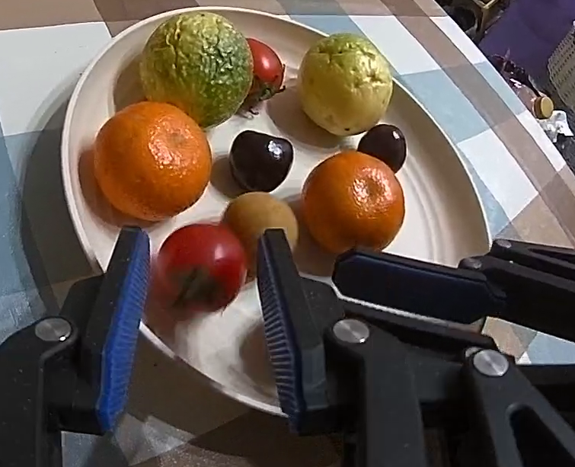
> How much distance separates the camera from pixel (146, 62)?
16.7 centimeters
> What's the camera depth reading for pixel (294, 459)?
15.4 centimeters
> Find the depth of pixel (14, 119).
16.0 centimeters
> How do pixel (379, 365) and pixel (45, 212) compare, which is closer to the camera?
Pixel (379, 365)
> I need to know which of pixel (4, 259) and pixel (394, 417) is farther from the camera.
Pixel (4, 259)
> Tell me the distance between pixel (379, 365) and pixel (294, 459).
9.1 centimeters
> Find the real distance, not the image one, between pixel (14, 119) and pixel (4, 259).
6.2 centimeters
